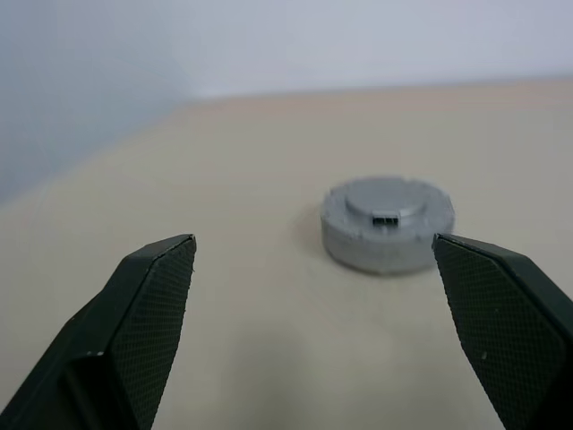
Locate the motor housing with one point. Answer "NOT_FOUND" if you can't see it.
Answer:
(387, 244)
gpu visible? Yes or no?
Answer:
no
